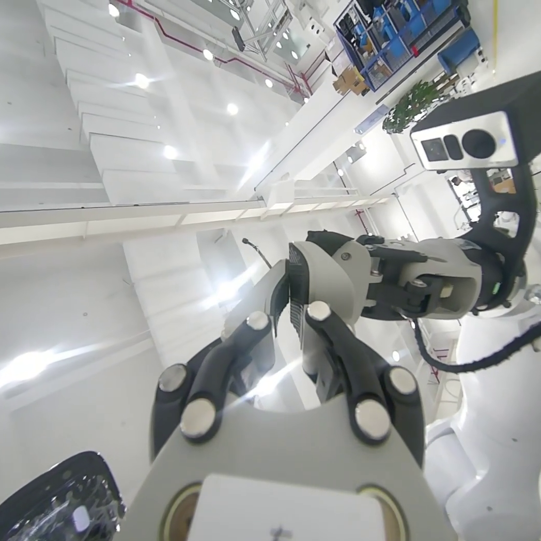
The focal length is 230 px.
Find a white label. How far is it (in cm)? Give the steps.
Position in the image: (236, 510)
Edges: (196, 509), (381, 509)
Size in the image = 381 - 196 = 185 px
True size ~ 3.6 cm
Distance from the camera = focal length * true size / size in the image = 230 * 3.6 / 185 = 4.5 cm
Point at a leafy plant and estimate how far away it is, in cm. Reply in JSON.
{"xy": [424, 93], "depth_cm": 454.0}
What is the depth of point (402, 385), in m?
0.066
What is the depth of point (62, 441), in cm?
283.1
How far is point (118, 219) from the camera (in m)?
3.647
